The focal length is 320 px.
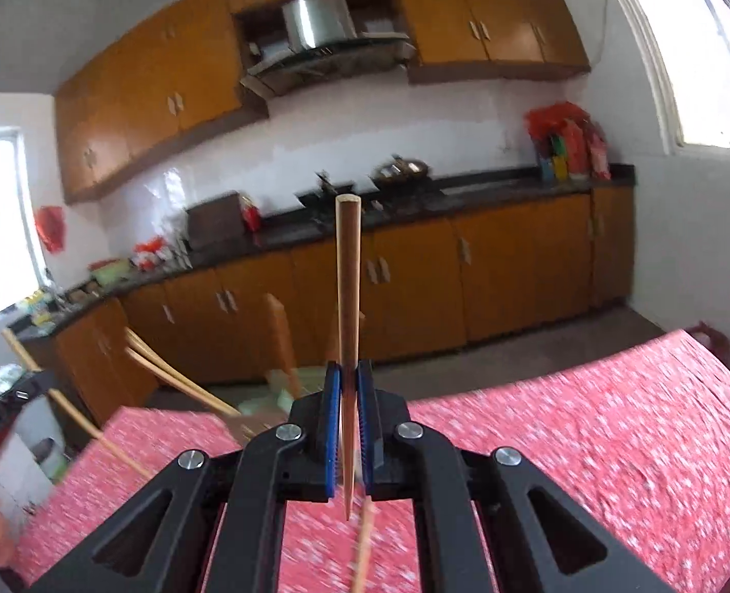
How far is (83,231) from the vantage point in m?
1.679

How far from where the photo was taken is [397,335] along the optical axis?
155.8cm

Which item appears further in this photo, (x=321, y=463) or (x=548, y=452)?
(x=548, y=452)

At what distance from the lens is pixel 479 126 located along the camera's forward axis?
1.687 meters

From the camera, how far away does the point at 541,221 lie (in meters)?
1.331

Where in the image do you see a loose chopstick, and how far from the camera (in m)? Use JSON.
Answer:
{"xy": [363, 563], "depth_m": 0.235}

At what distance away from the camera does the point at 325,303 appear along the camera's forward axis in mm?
1496

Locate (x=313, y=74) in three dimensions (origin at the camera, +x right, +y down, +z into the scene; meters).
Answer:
(-0.265, -1.208, 1.397)

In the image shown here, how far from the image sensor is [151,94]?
1250mm

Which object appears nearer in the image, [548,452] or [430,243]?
[548,452]

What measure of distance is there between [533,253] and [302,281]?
113.0cm

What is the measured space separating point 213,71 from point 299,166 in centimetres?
80.4

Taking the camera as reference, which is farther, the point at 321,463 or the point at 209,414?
the point at 209,414

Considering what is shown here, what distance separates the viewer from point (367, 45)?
3.824 feet

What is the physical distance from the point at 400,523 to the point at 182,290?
158.3 centimetres

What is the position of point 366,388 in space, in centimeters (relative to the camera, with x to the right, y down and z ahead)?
(0.1, 2.9, 9.7)

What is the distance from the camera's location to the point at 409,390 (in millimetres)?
1442

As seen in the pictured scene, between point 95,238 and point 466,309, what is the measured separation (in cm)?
271.2
